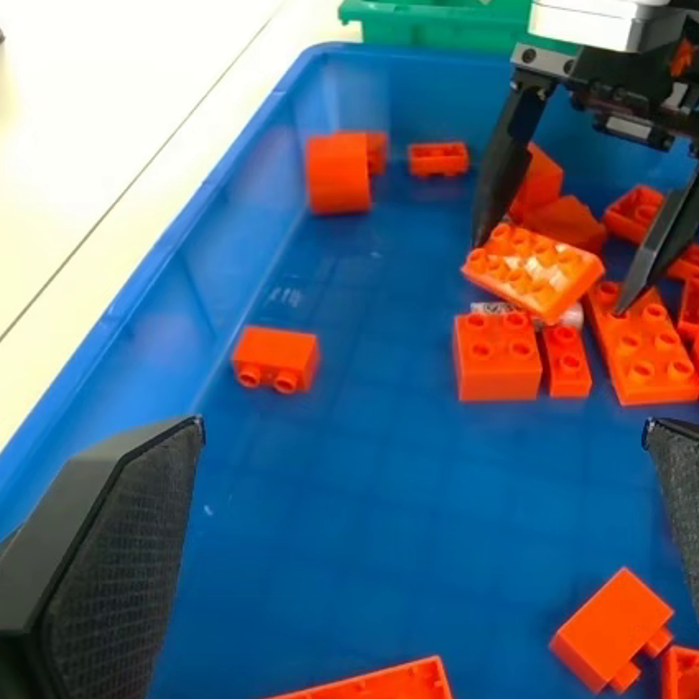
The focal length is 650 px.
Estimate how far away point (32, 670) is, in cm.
5.7
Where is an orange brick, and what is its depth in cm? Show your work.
Location: (494, 346)
Edge pixels: (498, 314), (498, 400)
Size in pixels = 400 - 314 = 86 px
Physical size ≈ 3.4 cm
Depth = focal length · physical size / size in pixels = 650 · 3.4 / 86 = 25.7 cm
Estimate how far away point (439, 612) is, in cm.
19.8
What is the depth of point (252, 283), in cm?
28.8
